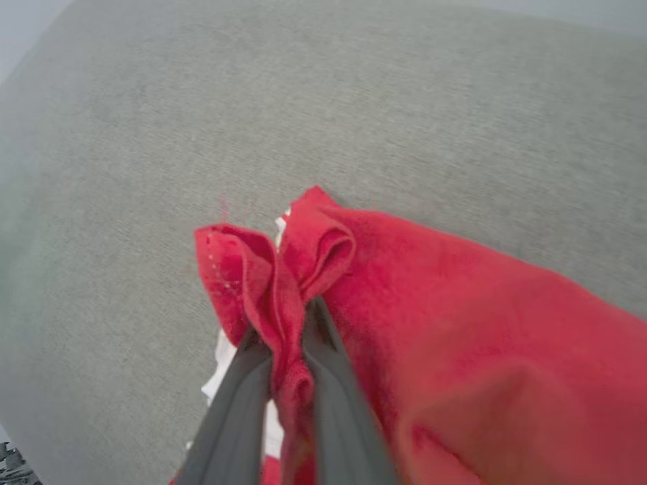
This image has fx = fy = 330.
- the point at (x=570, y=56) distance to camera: 0.230 m
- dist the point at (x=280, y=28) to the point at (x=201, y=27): 0.089 m
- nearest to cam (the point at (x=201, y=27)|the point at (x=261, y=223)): The point at (x=261, y=223)
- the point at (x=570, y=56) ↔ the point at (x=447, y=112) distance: 0.092 m
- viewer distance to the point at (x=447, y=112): 0.223 m
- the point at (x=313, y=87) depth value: 0.250 m
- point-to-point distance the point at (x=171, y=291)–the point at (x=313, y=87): 0.181 m
